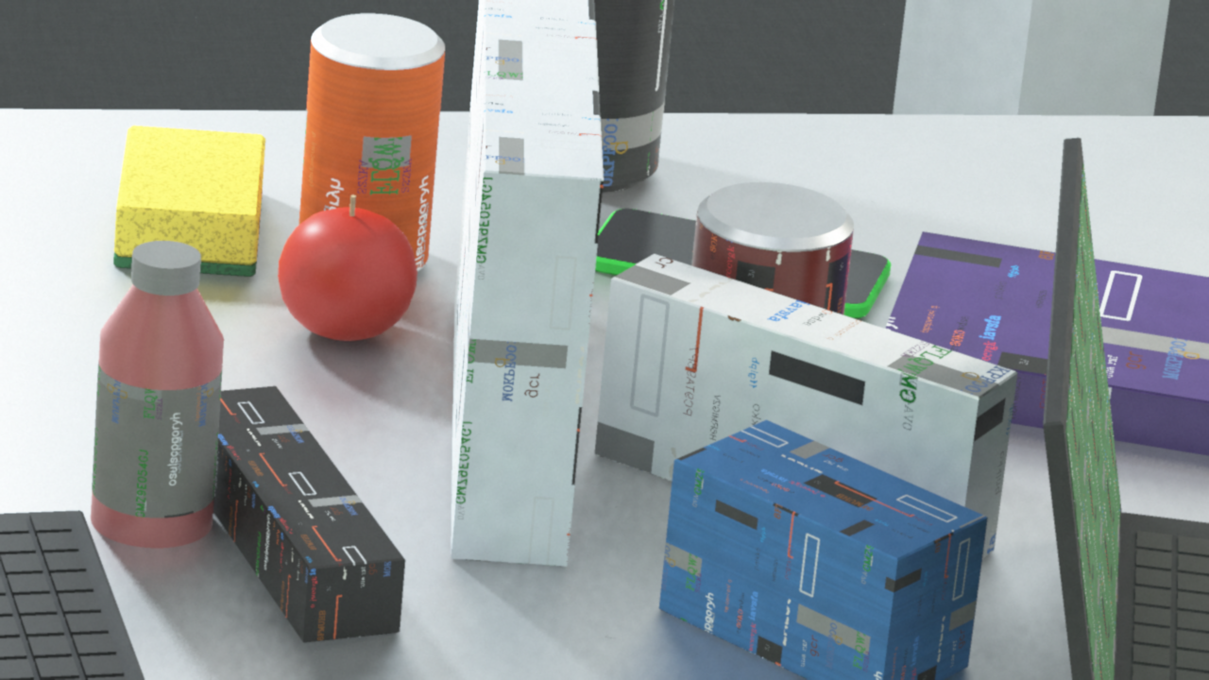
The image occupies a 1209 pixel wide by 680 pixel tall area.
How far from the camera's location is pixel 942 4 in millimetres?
4102

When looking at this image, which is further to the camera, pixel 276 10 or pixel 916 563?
pixel 276 10

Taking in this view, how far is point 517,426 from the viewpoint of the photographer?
2318 millimetres

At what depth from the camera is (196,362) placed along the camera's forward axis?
7.540ft

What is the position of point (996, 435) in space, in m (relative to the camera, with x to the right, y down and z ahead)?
(0.177, 0.043, 2.362)

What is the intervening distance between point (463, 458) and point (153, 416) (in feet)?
0.455

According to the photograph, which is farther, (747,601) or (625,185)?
(625,185)

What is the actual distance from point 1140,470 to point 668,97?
2.646 meters

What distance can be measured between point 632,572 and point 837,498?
4.99 inches

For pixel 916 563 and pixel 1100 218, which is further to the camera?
pixel 1100 218

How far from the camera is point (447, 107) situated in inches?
198.52

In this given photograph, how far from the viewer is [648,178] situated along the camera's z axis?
2767 millimetres

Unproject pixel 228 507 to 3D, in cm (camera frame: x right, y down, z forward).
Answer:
(-16.9, 7.5, 234.4)

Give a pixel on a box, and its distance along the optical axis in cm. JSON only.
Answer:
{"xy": [796, 378], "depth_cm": 238.0}

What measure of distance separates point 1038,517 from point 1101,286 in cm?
21.6

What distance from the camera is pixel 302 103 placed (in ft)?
16.467

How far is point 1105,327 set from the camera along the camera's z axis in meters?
2.572

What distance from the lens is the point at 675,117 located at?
2.848 m
